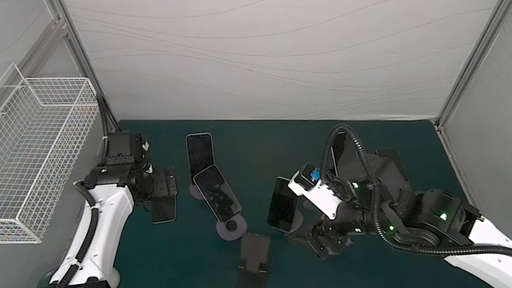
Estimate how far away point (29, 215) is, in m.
0.577
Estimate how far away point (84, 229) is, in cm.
49.0
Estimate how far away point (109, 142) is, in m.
0.653
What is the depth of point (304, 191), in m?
0.566
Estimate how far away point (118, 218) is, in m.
0.536
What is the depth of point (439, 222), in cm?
44.5
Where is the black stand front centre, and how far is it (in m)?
(253, 286), 0.871 m
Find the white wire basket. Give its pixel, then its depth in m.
(1, 179), 0.692 m
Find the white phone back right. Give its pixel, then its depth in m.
(349, 169), 0.513 m
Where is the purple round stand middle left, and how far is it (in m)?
(235, 228), 0.975 m
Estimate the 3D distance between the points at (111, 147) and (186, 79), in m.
0.525
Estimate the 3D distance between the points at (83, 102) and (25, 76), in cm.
16.0
